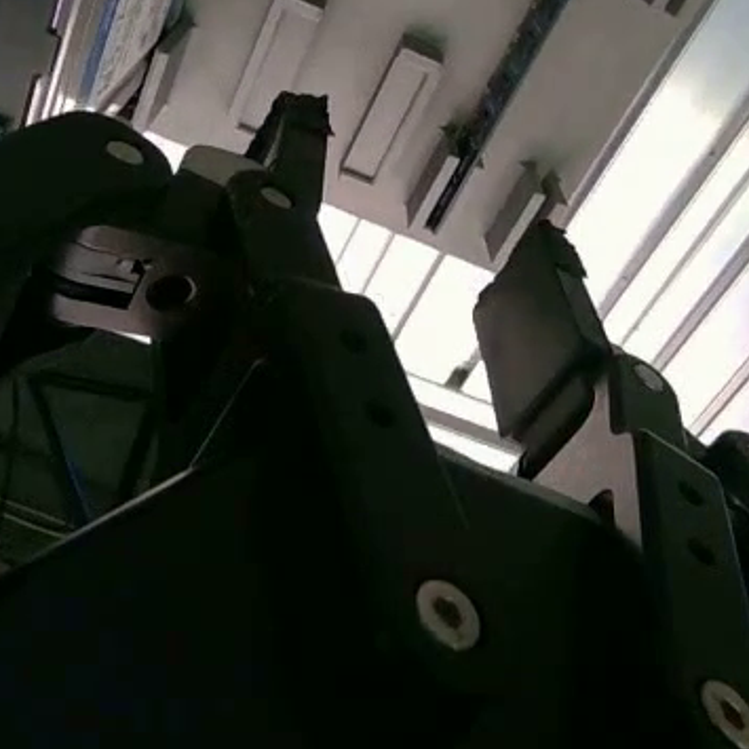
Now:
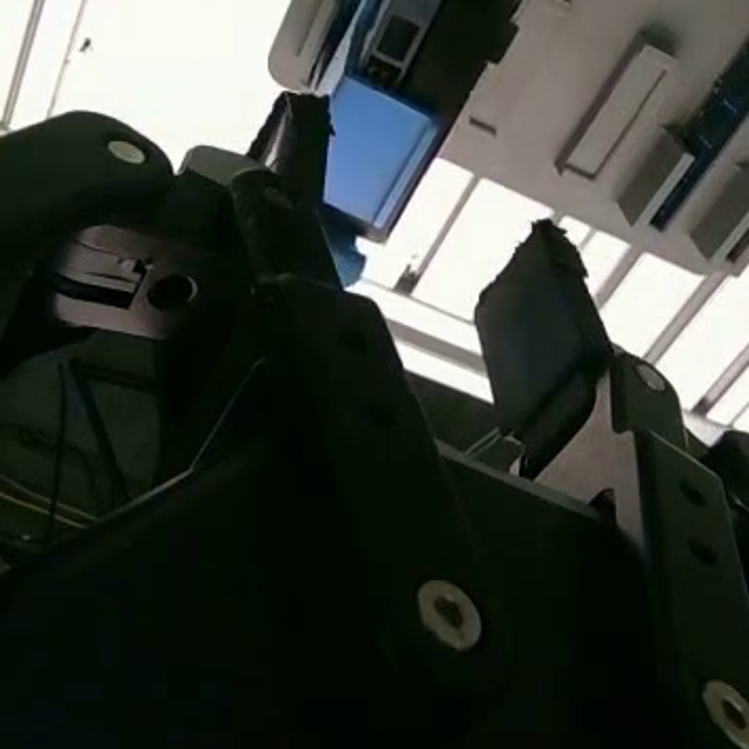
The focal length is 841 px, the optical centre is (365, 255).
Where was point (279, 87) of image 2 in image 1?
[64, 95]
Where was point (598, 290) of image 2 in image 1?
[407, 291]
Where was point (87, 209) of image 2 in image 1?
on the gripper
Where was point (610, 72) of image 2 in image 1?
[380, 75]
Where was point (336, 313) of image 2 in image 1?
on the gripper
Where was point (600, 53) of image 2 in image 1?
[366, 57]
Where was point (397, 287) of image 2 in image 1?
hidden
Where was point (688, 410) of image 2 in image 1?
hidden
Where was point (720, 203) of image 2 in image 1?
[507, 204]
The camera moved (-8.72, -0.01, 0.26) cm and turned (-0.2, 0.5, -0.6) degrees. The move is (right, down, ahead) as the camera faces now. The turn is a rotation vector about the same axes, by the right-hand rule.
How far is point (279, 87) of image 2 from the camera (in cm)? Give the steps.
Match in image 1: (64, 95)
Lens distortion: small
With the camera's turn undone = (64, 95) rotated by (0.2, -0.5, 0.6) degrees = (57, 88)
Disparity in x = 57 - 279 = -222 px
Pixels from centre = 57 - 365 = -308 px
Depth = (focal length × move right - pixels from centre × move ahead) / disparity = (841 × (-8.72) - (-308) × 0.26) / (-222) = (-7333.52 - (-80.08)) / (-222) = -7253.44 / (-222) = 32.7 cm
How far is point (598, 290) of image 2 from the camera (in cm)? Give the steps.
Match in image 1: (407, 291)
Lens distortion: small
With the camera's turn undone = (407, 291) rotated by (0.2, -0.5, 0.6) degrees = (399, 288)
Disparity in x = 399 - 598 = -199 px
Pixels from centre = 399 - 365 = 34 px
Depth = (focal length × move right - pixels from centre × move ahead) / disparity = (841 × (-8.72) - 34 × 0.26) / (-199) = (-7333.52 - 8.84) / (-199) = -7342.36 / (-199) = 36.9 cm
